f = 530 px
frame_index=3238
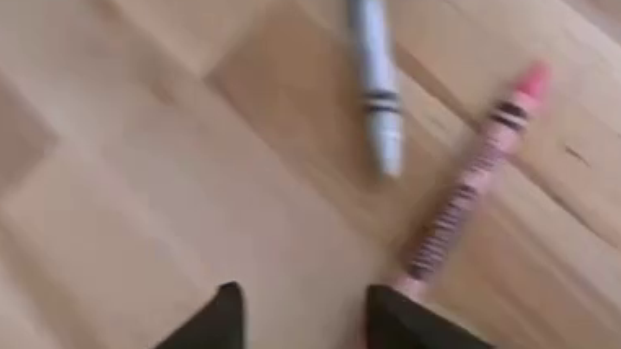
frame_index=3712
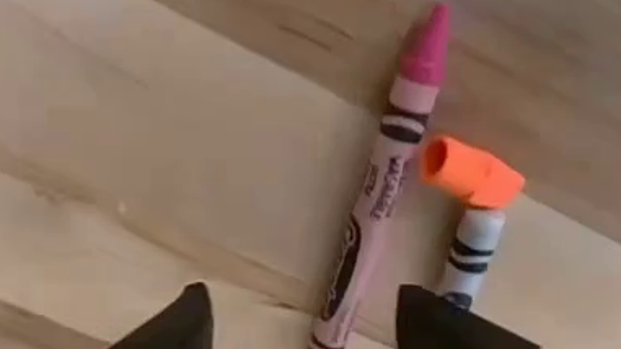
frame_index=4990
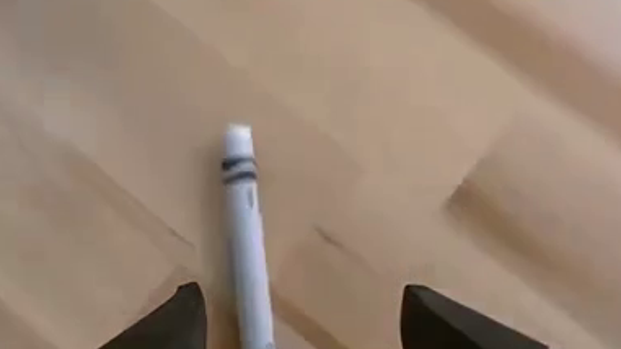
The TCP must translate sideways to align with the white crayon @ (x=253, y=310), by 13 millimeters left.
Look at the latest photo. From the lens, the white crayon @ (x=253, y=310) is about 136 millimeters away.
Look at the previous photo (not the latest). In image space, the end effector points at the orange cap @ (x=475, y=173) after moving up.
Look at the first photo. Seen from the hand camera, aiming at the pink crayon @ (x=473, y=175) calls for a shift up.
